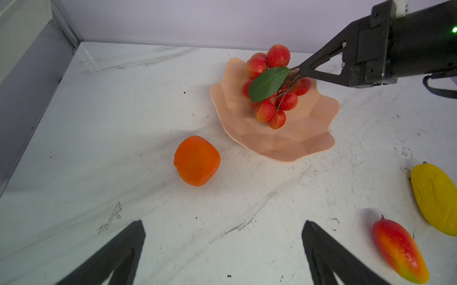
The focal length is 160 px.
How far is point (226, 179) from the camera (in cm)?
30.0
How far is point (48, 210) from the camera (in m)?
0.251
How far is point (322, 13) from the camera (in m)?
0.435
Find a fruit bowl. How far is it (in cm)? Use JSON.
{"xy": [303, 138], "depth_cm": 31.9}
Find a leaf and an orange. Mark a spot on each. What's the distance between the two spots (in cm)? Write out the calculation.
Leaf: at (265, 84), depth ~ 26.1 cm
Orange: at (197, 157), depth ~ 24.3 cm
Difference in the image plane ~ 15.4 cm
Depth difference = 26.1 - 24.3 = 1.8 cm
Distance = sqrt(difference in the image plane**2 + depth difference**2) = sqrt(15.4**2 + 1.8**2) = 15.5 cm
